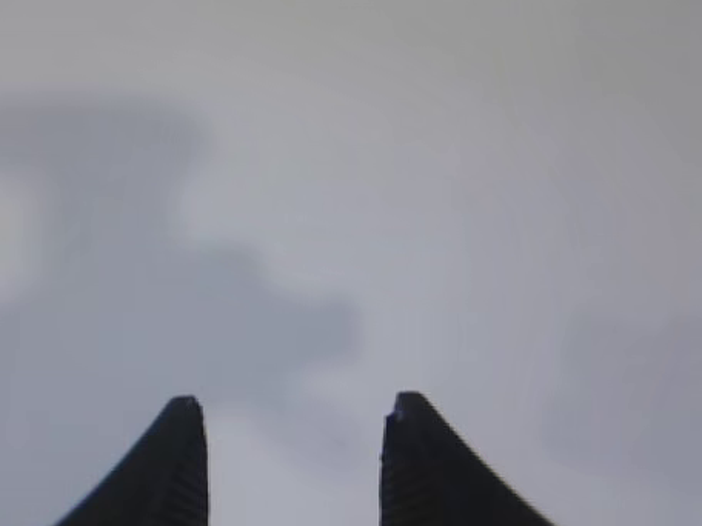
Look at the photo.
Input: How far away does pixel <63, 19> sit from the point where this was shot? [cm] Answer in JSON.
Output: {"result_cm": 32.8}
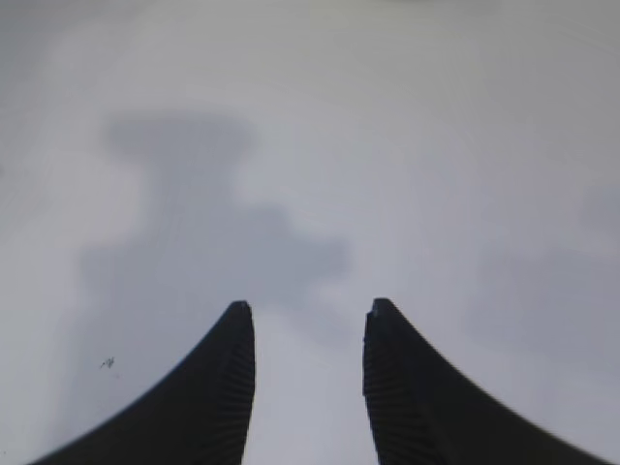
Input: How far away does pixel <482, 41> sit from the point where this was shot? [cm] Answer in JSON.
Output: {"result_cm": 37.4}
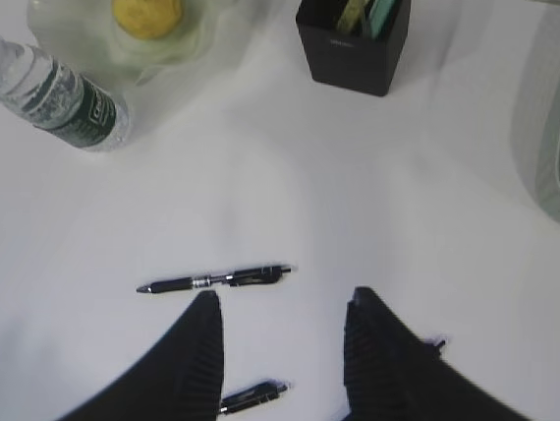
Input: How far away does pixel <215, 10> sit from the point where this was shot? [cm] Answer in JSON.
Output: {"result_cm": 49.6}
